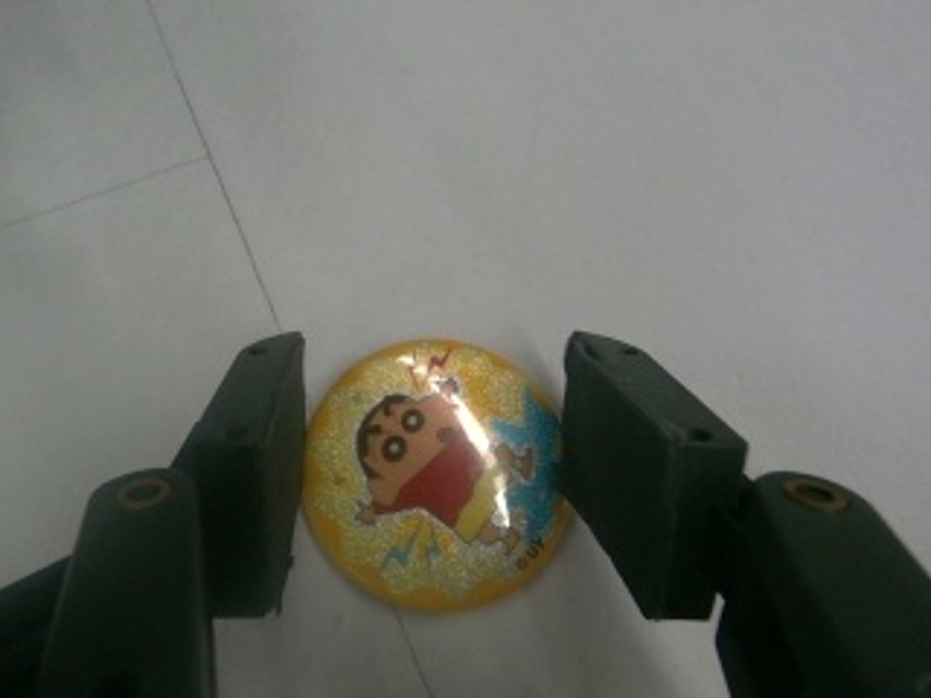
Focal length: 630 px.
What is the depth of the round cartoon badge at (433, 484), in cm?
8.9
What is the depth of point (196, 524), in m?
0.060
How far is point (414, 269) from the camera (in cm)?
12.0
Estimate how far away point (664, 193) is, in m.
0.126
